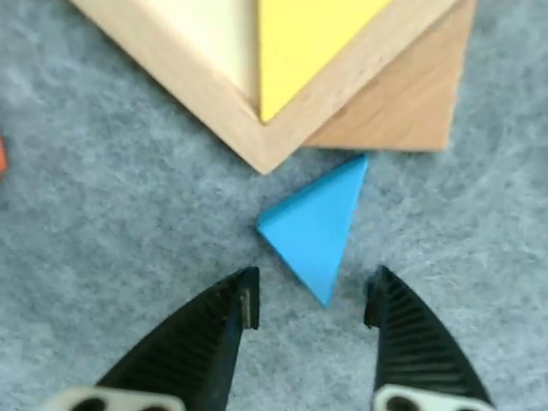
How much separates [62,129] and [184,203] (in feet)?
0.12

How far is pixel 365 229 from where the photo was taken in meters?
0.11

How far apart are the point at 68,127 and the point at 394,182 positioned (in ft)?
0.29

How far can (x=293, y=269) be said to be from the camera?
110 millimetres

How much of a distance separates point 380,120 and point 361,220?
0.03 metres

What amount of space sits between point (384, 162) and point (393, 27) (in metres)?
0.03

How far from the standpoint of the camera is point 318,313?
0.13 meters

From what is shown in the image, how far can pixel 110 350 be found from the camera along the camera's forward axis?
142 mm

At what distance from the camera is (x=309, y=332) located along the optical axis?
0.13m

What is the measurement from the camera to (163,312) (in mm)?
132

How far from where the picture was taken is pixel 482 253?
11.3 cm

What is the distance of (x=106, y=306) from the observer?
0.432ft

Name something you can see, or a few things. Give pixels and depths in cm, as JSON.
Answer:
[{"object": "light-blue triangle", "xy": [312, 227], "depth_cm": 10.3}, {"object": "tray", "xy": [193, 86], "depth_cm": 8.7}]

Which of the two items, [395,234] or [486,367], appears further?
[486,367]

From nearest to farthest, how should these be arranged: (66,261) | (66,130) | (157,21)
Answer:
(157,21) < (66,130) < (66,261)

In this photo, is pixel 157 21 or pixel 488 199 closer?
pixel 157 21

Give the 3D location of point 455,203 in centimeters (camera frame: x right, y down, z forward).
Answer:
(4.7, -0.1, 10.6)

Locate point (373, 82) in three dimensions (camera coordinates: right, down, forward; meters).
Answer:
(0.020, -0.027, 0.084)
